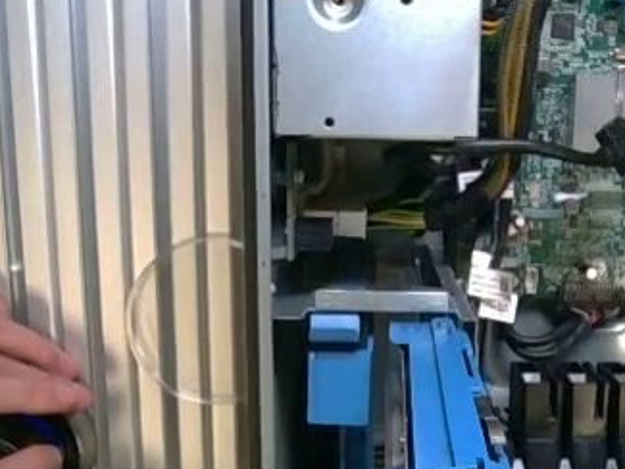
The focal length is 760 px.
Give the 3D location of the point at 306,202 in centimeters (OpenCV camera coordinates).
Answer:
(-0.2, -1.2, 29.8)

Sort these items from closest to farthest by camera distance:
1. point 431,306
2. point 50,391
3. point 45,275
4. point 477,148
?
1. point 431,306
2. point 477,148
3. point 50,391
4. point 45,275

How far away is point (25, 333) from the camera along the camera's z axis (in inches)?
16.30

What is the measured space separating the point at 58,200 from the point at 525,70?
262mm

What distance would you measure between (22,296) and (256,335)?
240 millimetres

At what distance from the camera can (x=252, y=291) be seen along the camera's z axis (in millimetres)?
242

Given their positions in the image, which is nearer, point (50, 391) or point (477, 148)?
point (477, 148)

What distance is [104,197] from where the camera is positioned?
16.68 inches

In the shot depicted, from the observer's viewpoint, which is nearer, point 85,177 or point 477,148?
point 477,148

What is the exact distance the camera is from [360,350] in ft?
0.84

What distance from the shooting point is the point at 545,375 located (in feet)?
1.07

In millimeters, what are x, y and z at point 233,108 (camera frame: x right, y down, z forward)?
(-41, -66, 410)

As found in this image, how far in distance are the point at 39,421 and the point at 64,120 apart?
16.0 centimetres

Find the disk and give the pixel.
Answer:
(441, 446)

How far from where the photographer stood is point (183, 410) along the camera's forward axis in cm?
43.7

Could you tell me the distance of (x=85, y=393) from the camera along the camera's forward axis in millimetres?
420

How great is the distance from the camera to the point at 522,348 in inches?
15.01

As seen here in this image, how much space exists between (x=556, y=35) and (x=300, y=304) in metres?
0.20
